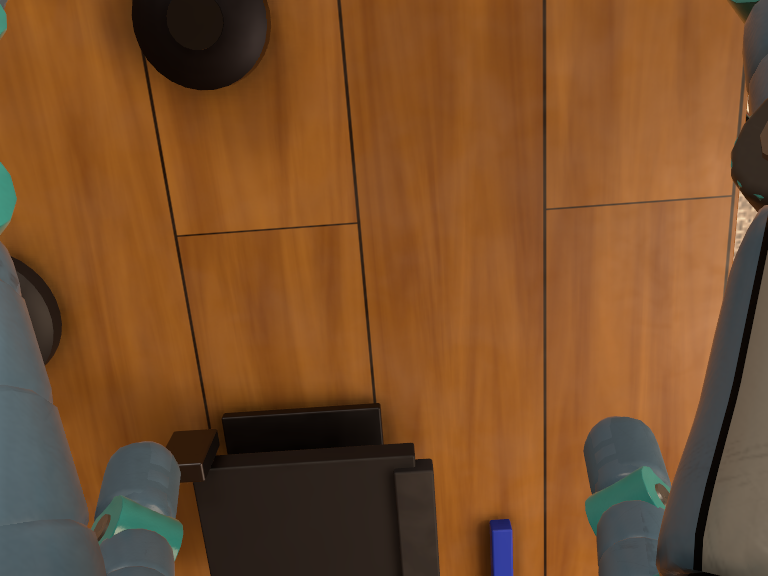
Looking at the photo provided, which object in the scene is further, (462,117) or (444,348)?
(444,348)

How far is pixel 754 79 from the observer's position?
0.071 m

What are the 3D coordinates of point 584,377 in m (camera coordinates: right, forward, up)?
(0.163, 0.587, -0.073)

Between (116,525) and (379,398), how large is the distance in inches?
18.37

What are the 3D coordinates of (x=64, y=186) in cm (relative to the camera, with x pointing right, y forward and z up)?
(-23.8, 53.6, 7.6)

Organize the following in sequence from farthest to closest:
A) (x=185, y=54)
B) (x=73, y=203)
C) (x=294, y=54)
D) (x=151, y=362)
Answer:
(x=151, y=362) → (x=73, y=203) → (x=294, y=54) → (x=185, y=54)

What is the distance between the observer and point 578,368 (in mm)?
585

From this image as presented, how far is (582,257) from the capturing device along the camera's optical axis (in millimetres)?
553

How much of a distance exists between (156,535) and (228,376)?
46.3 centimetres

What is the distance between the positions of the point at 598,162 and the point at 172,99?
0.312m

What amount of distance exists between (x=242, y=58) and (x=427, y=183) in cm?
15.8

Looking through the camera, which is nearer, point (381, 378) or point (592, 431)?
point (592, 431)

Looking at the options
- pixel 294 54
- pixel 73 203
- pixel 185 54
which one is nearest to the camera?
pixel 185 54

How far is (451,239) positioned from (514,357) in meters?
0.112

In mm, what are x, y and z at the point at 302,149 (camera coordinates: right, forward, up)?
(-60, 527, 101)

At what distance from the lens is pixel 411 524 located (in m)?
0.551

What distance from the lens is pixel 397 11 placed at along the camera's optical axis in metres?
0.495

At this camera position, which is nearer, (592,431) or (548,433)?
(592,431)

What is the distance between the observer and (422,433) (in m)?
0.605

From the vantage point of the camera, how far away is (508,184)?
535mm

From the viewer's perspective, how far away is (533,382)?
1.932 feet

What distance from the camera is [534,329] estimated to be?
1.881ft

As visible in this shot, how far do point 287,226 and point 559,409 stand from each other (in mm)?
268
